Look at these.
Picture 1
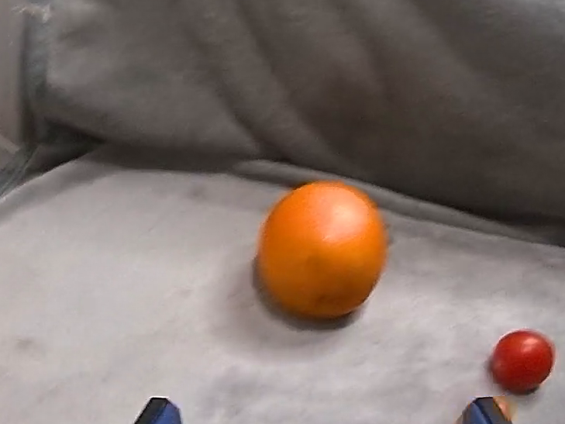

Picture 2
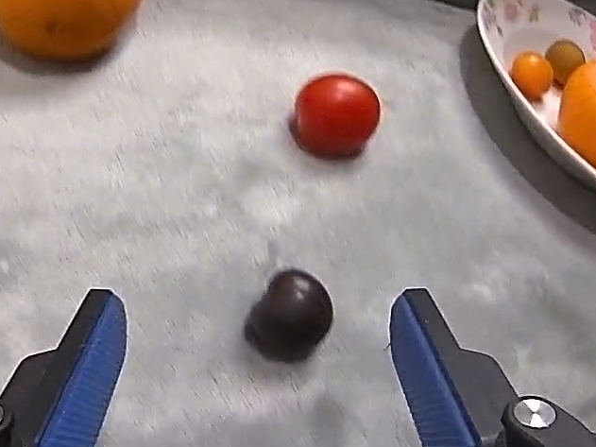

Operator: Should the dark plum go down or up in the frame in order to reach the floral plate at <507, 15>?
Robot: Up
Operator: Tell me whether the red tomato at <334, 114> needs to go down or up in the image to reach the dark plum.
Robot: Down
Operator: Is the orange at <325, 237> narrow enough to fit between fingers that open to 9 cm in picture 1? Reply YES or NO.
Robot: YES
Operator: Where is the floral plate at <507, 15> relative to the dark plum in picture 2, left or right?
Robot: Right
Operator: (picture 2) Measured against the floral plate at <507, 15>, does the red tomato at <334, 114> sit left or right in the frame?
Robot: Left
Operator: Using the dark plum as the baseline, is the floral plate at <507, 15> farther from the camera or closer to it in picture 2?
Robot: Farther
